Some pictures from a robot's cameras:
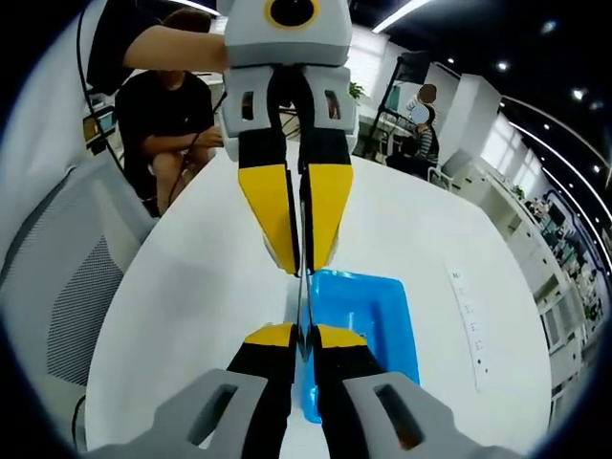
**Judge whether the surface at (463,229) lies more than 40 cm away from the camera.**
yes

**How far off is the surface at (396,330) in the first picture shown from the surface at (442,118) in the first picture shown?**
roughly 483.9 cm

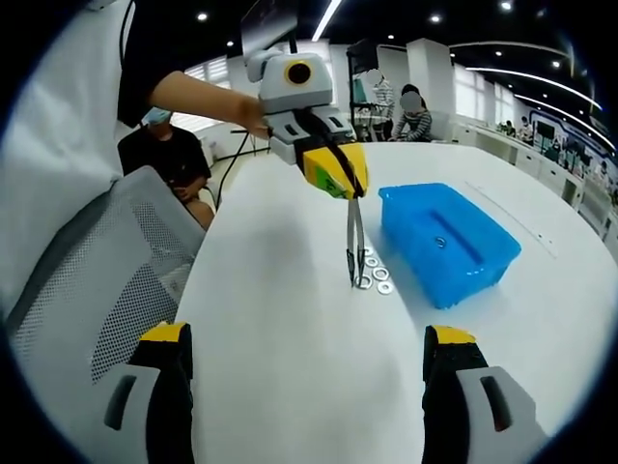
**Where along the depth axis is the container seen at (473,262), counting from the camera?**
roughly 18.8 cm

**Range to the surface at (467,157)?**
roughly 56.9 cm

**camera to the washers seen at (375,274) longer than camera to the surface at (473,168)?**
no

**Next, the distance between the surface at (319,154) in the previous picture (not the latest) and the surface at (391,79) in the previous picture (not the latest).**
roughly 194.1 cm

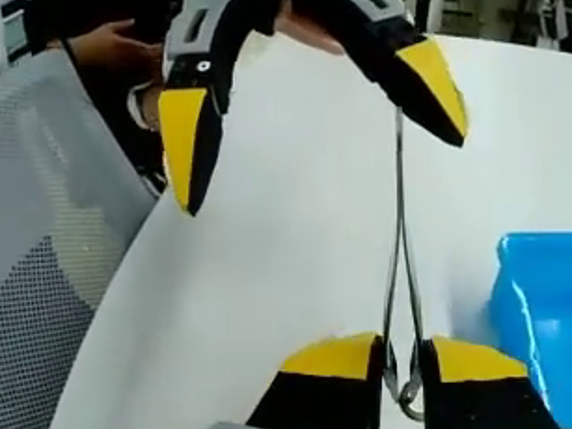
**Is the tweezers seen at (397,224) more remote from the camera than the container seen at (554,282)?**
yes

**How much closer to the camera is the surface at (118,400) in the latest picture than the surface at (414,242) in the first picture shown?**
18.7 cm

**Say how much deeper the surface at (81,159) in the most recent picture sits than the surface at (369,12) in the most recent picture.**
roughly 13.0 cm

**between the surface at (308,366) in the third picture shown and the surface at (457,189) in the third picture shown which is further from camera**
the surface at (457,189) in the third picture shown

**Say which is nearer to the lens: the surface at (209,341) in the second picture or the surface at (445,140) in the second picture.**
the surface at (209,341) in the second picture

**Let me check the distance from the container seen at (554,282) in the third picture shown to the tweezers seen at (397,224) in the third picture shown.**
roughly 12.1 cm

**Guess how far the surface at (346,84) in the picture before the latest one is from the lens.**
roughly 336.3 cm

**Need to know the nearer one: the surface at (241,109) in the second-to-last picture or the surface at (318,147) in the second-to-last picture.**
the surface at (318,147) in the second-to-last picture

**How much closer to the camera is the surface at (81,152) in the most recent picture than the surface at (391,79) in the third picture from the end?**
100.3 cm

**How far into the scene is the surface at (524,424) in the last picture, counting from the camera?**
roughly 5.8 cm

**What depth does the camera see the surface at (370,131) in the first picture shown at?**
roughly 166.7 cm

